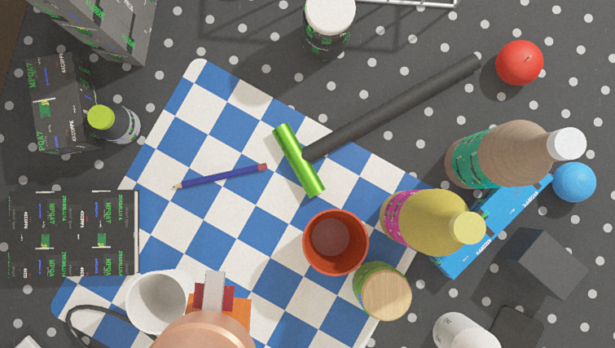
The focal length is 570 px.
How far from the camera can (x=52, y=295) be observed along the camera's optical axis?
2.651ft

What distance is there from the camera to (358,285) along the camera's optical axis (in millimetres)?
749

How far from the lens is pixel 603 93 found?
0.84 m

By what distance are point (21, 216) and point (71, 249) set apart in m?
0.08

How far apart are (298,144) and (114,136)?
0.812 ft

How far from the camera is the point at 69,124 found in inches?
29.42

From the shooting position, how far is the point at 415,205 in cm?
62.9

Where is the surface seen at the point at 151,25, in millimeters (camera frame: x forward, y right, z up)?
(825, -227, 216)

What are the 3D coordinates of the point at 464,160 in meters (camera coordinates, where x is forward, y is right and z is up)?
(0.731, 0.202, 0.018)

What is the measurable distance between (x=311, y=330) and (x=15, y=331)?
16.52 inches

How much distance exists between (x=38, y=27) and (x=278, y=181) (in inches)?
16.32

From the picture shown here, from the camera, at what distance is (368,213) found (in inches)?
32.41

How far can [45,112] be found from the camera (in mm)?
747

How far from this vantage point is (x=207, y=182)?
812 mm
